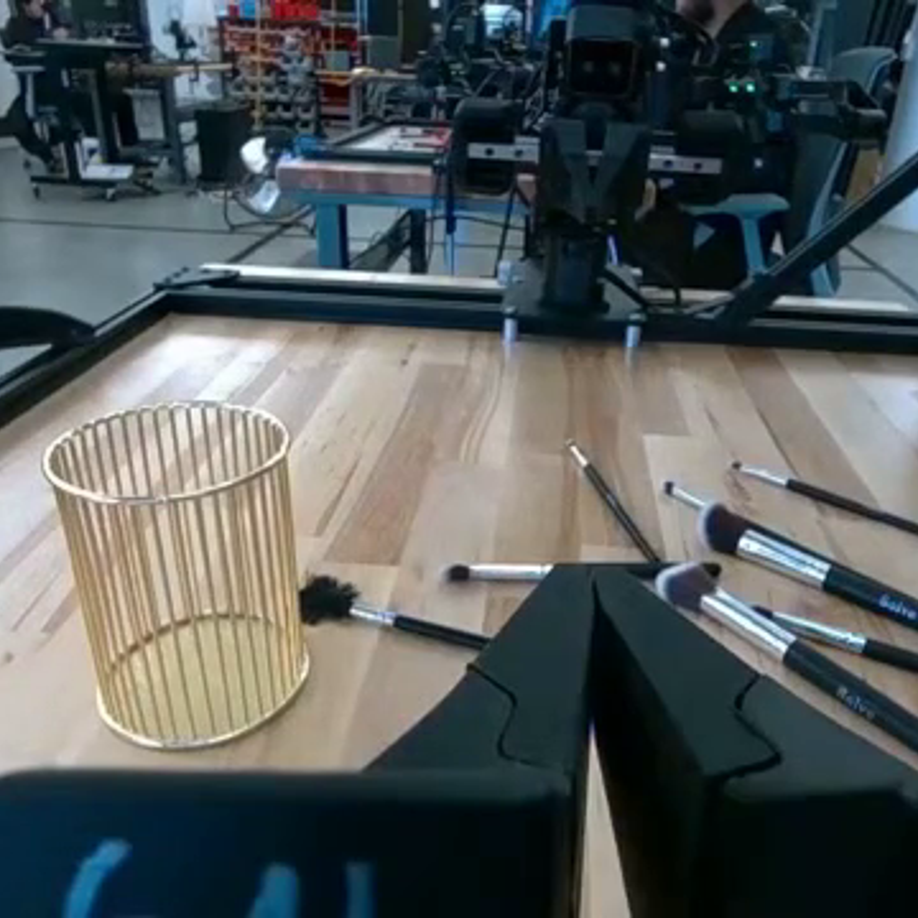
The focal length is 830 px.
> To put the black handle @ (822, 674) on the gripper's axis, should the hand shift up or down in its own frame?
down
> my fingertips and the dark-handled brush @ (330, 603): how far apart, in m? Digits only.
0.271
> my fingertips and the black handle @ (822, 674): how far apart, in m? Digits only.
0.254
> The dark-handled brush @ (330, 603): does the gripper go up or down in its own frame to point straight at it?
down
